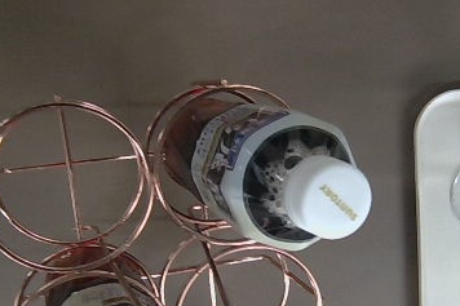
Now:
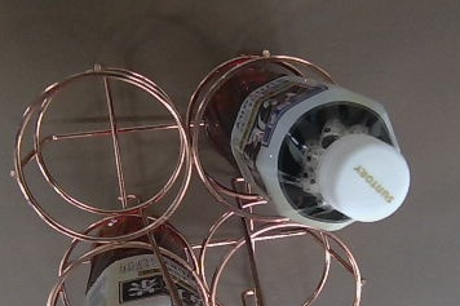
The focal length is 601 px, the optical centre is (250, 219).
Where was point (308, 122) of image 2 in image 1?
moved
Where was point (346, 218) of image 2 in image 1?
moved
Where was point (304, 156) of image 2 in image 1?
moved
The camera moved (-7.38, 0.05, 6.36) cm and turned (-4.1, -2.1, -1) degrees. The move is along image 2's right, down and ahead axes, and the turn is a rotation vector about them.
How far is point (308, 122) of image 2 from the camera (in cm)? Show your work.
Same point in image 1: it moved, so can't triangulate
Estimated depth ≈ 24.9 cm
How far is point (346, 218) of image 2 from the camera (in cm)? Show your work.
Same point in image 1: it moved, so can't triangulate
Estimated depth ≈ 24.7 cm
